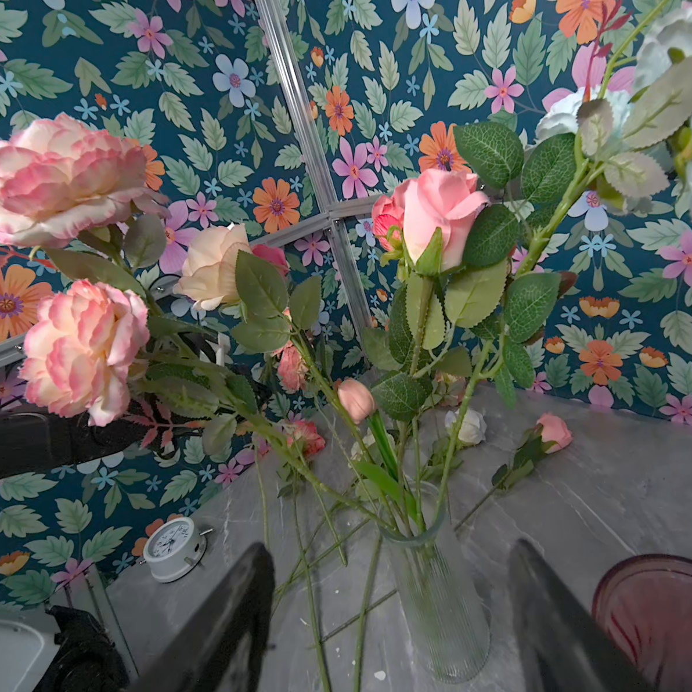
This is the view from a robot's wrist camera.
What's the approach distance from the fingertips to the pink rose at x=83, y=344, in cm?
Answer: roughly 10.0cm
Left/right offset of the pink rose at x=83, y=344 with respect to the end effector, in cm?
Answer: left 14.1cm
